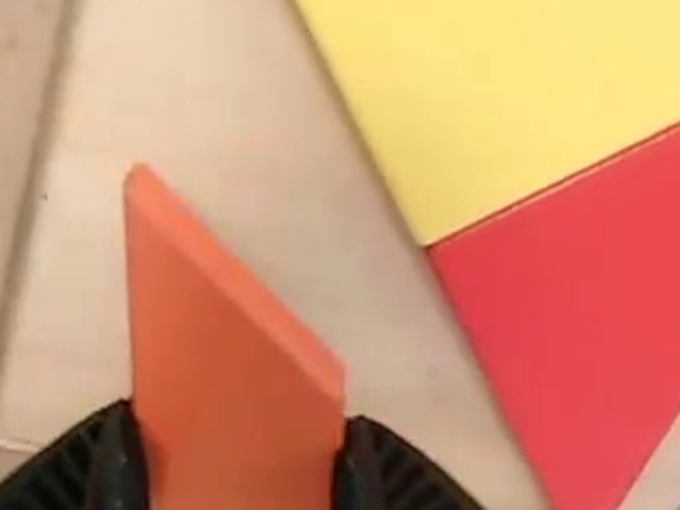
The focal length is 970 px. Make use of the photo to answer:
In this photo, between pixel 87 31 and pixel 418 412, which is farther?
pixel 418 412

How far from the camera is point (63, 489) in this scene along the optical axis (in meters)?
0.105

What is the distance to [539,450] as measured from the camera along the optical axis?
0.169 meters

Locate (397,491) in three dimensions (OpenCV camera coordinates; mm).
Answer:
(6, 26, 109)

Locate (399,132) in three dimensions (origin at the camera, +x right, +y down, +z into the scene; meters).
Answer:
(0.008, -0.016, 0.132)

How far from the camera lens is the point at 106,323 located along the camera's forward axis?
142 mm

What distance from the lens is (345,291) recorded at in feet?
0.489

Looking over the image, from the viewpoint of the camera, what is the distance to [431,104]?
0.428 feet

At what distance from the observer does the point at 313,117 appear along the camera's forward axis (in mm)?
133

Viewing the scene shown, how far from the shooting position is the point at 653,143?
14.1 centimetres

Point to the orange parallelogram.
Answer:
(235, 358)

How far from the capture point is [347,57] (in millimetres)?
124

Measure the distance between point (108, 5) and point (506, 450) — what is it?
10.3cm

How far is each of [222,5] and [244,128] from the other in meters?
0.017

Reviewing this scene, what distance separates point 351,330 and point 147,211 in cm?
4.8

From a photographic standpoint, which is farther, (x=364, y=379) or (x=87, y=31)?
(x=364, y=379)

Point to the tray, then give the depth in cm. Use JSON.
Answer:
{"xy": [13, 100], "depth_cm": 12.2}
